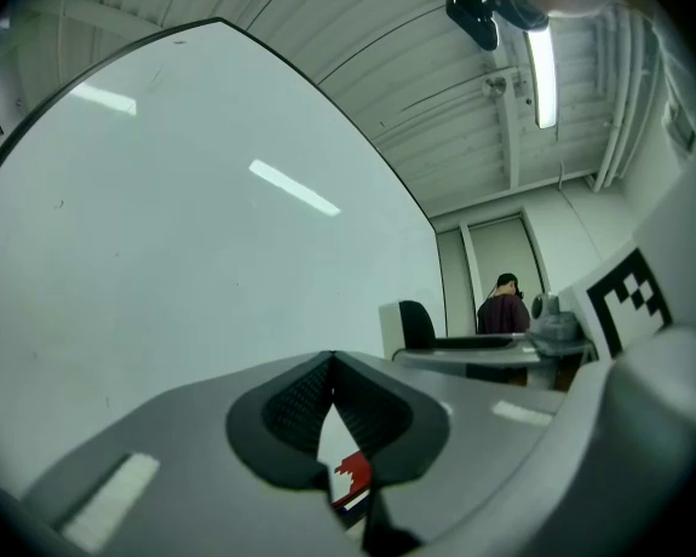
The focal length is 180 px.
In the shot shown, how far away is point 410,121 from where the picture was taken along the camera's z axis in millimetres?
1092

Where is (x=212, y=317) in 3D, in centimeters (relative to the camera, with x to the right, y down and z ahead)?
(-11.7, 3.6, 13.4)

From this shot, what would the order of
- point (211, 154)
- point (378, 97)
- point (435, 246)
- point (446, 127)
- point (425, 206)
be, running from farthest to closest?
point (425, 206)
point (446, 127)
point (378, 97)
point (435, 246)
point (211, 154)

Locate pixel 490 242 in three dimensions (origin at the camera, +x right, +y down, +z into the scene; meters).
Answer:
(1.550, -0.362, 1.694)

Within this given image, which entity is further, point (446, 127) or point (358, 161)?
point (446, 127)

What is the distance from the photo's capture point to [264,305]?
17.5 centimetres

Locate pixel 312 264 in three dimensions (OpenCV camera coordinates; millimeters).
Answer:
(-45, -18, 231)

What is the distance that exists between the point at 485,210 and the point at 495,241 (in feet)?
1.185

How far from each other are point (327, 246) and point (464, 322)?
1.971m

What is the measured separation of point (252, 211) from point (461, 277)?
2.118 metres

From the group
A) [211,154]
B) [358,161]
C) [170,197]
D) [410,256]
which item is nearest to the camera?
[170,197]

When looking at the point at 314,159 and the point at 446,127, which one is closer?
the point at 314,159

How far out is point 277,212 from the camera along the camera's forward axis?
7.86 inches

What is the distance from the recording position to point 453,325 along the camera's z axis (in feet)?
5.831

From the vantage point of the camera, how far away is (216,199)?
0.144 m

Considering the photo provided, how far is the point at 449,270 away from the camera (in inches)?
75.35

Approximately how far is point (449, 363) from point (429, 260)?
1.946 feet

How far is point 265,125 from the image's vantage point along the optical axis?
194mm

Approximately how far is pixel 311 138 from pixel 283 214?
0.585ft

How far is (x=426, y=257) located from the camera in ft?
2.043

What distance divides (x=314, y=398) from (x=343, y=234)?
0.801ft

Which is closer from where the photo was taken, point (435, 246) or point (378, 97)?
point (435, 246)

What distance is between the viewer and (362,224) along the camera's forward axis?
338mm
